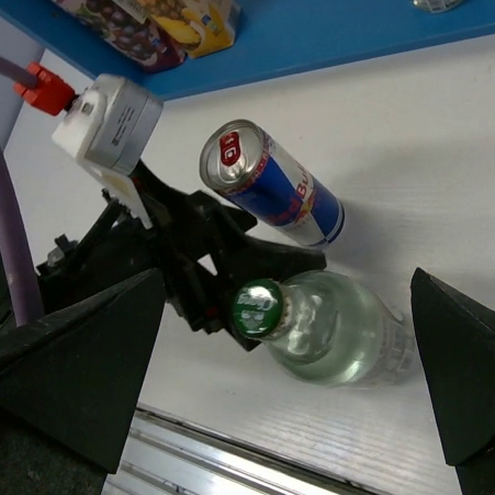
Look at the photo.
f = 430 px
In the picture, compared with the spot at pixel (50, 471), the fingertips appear higher.
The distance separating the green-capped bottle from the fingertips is 68 mm.
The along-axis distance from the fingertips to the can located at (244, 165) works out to 125 mm.
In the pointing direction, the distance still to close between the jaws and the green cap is 18 mm.
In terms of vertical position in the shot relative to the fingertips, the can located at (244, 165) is further up.
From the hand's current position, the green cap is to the left.
